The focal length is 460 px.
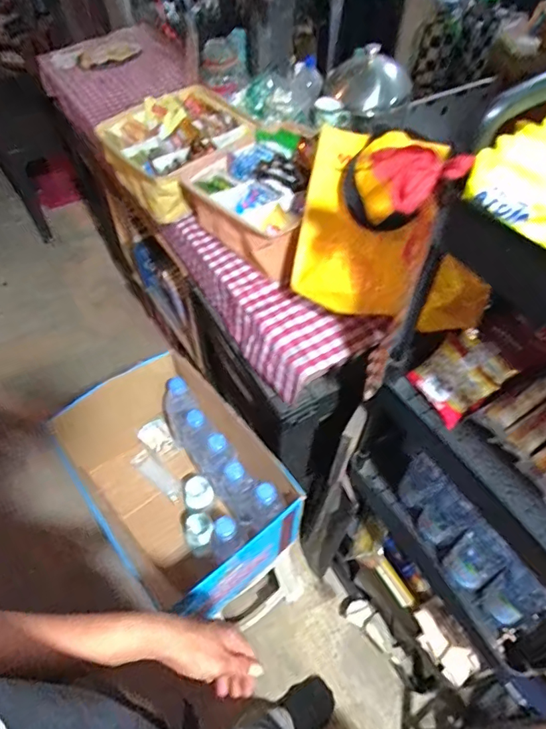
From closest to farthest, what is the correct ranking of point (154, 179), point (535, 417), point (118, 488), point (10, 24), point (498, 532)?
point (535, 417) → point (498, 532) → point (154, 179) → point (118, 488) → point (10, 24)

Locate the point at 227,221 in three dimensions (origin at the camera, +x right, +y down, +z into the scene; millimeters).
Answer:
(-88, -275, 879)

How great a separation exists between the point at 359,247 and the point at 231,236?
0.299 metres

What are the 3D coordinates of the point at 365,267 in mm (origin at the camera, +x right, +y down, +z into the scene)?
(131, -138, 662)

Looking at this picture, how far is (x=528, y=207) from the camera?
1.241 ft

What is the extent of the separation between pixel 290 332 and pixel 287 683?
953 mm

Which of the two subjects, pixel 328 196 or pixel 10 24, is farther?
pixel 10 24

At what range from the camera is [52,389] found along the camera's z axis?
63.23 inches

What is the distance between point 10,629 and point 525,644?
762mm

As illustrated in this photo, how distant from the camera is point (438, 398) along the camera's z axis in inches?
26.24

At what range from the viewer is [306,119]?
108.4 centimetres

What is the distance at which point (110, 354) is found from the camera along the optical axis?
5.824ft

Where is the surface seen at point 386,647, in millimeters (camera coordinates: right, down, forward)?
(277, 691, 1168)

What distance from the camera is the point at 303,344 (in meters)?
0.758

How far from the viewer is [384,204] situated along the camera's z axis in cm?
66.7

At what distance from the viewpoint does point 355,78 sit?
1.098 m

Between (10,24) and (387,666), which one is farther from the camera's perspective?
(10,24)

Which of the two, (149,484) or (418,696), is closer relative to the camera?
(149,484)

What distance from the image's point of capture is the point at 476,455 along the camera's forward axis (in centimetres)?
64.3

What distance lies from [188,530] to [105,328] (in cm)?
113.3

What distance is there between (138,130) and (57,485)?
44.29 inches

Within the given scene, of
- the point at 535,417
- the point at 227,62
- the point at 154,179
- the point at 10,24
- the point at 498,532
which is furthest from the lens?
the point at 10,24

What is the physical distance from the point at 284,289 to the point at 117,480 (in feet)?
1.892
